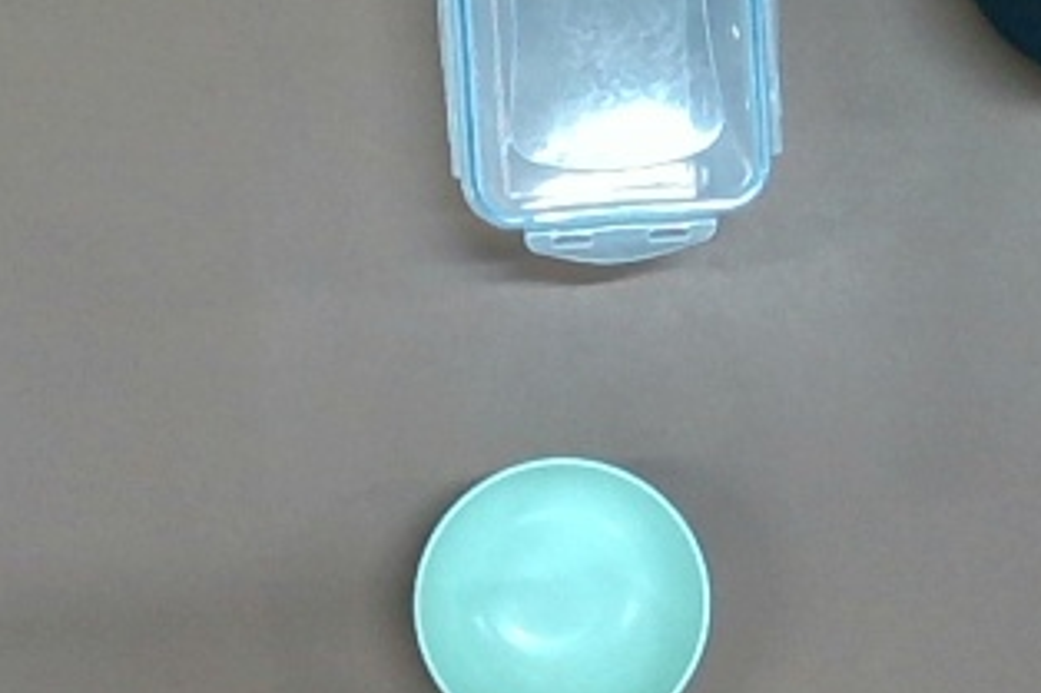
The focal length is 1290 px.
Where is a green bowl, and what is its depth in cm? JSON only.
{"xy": [561, 595], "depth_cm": 62.8}
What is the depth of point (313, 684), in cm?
63.8
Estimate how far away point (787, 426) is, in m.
0.621
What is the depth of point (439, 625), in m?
0.611
